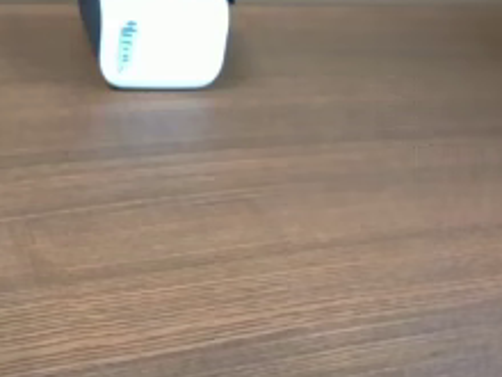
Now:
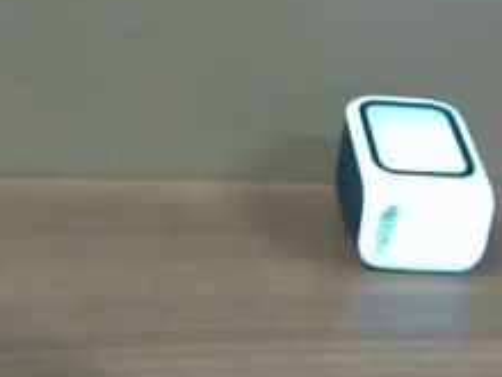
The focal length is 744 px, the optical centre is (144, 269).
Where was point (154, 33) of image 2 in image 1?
out of view
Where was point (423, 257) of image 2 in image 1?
[163, 73]
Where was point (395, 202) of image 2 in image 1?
[134, 17]
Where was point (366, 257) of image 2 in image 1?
[108, 76]
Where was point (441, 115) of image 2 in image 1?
out of view
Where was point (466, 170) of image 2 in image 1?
out of view
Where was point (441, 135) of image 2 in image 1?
out of view
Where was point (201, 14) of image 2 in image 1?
out of view
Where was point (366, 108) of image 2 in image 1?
out of view
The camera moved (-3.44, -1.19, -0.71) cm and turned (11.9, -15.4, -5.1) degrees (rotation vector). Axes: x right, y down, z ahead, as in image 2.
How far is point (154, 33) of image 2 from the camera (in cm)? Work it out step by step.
Match in image 1: out of view, so can't triangulate
Estimated depth ~ 57.9 cm
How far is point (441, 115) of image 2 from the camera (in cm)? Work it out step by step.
Match in image 1: out of view, so can't triangulate
Estimated depth ~ 55.2 cm
